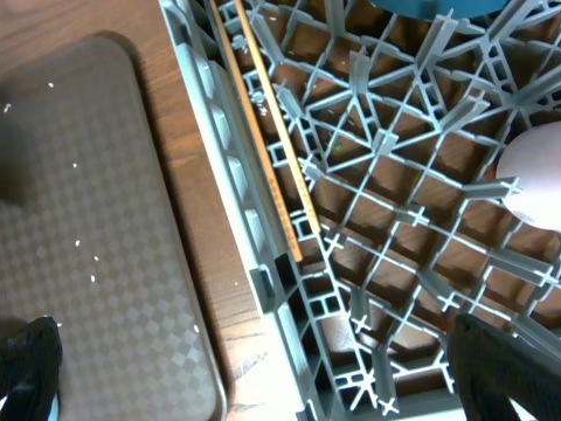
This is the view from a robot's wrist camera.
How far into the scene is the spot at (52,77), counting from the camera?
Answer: approx. 38.1 cm
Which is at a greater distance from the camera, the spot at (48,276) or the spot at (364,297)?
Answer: the spot at (48,276)
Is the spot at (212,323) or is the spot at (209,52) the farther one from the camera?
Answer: the spot at (212,323)
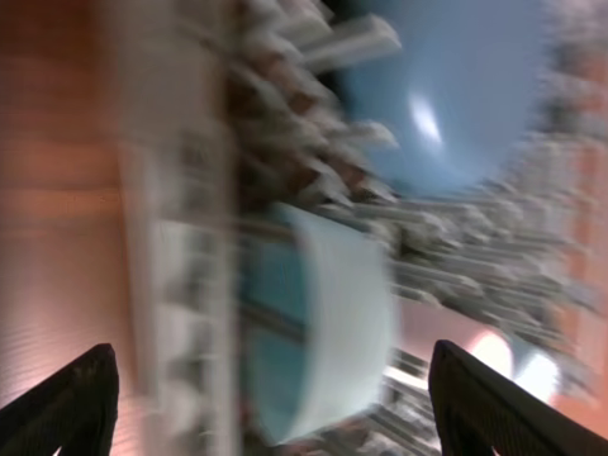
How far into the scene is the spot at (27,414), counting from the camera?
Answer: approx. 6.1 cm
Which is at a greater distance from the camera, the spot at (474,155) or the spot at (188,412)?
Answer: the spot at (474,155)
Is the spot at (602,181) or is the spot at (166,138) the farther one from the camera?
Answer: the spot at (602,181)
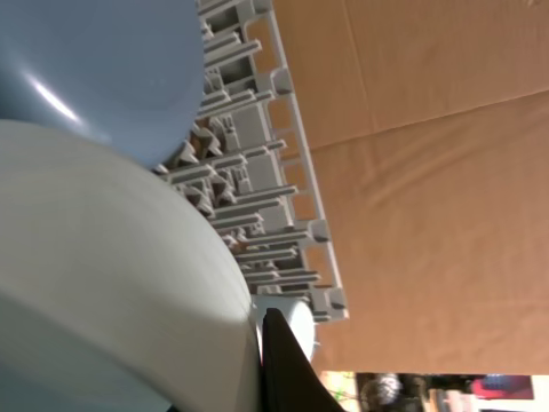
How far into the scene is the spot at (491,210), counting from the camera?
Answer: approx. 52.0 cm
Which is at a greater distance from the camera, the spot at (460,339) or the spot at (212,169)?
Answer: the spot at (460,339)
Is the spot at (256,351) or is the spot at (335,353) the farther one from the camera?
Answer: the spot at (335,353)
